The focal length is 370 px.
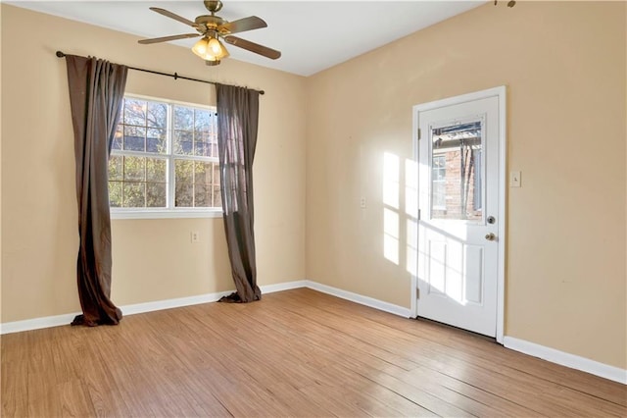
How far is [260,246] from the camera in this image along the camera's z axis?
4879mm

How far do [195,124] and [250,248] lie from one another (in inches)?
63.6

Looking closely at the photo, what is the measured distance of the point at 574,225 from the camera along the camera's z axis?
107 inches

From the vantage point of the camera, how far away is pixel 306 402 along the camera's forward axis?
222 cm

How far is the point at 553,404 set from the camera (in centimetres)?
221

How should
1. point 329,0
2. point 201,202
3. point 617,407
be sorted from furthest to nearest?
point 201,202
point 329,0
point 617,407

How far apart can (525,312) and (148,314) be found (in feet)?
11.7

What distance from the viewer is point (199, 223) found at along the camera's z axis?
4398mm

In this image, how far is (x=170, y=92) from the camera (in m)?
4.16

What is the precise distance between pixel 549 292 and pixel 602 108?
4.51 ft

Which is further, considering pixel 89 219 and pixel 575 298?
pixel 89 219

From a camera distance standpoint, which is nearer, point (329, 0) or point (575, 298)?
point (575, 298)

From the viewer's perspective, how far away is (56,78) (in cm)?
354

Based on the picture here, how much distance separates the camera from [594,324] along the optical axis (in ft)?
8.62

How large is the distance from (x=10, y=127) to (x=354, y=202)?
3.51 m

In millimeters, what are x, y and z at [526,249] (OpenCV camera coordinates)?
(1701, 325, 2990)

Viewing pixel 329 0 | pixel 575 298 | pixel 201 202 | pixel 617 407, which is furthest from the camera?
pixel 201 202

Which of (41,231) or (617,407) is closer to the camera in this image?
(617,407)

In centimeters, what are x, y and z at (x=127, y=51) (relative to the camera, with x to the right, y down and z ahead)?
(-193, -164, 390)

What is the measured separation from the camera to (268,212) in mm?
4977

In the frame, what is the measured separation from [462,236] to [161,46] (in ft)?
12.2

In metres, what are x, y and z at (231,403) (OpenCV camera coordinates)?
(-0.48, 1.15, 2.21)

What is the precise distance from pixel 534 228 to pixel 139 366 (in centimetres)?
316
